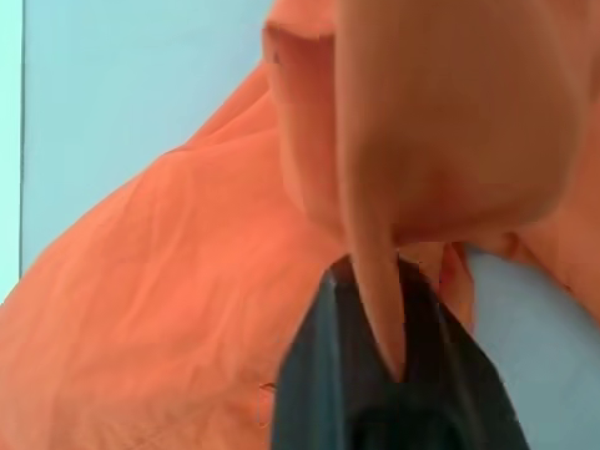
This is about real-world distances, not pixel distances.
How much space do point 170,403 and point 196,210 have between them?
0.051 m

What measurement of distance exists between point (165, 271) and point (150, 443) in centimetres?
5.0

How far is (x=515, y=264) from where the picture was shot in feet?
0.461

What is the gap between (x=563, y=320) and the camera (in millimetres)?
141

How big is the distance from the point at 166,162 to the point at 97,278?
3.8 cm

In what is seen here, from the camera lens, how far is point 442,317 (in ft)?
0.225

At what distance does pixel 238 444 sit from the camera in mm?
133

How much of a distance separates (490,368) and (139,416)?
101 millimetres

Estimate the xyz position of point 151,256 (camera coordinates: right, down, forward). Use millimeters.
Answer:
(-40, 8, 136)

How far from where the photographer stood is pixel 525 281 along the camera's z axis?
0.141 meters

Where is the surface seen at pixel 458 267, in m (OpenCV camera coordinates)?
(0.044, 0.012, 0.135)

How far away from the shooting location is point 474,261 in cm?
14.0

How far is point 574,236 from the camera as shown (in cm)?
13.4

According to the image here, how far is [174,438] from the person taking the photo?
13.6 centimetres

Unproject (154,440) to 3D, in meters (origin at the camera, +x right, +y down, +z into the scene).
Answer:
(-0.041, 0.061, 0.138)

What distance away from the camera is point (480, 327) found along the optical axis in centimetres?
13.9
